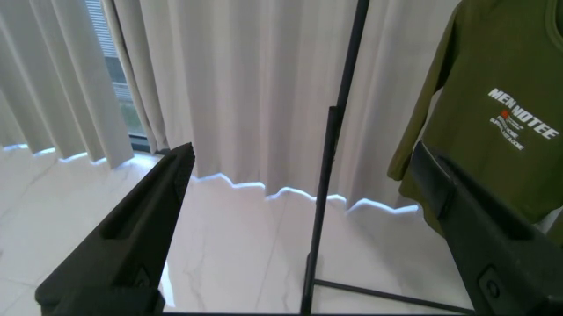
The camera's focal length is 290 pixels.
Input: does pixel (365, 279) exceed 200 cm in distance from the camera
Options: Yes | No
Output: No
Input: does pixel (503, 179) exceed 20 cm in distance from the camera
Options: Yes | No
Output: Yes
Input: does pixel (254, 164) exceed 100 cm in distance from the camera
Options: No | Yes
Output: Yes
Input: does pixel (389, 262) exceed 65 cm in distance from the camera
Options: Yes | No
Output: Yes
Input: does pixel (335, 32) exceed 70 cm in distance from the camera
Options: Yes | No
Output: Yes
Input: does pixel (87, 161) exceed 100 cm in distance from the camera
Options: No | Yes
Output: Yes
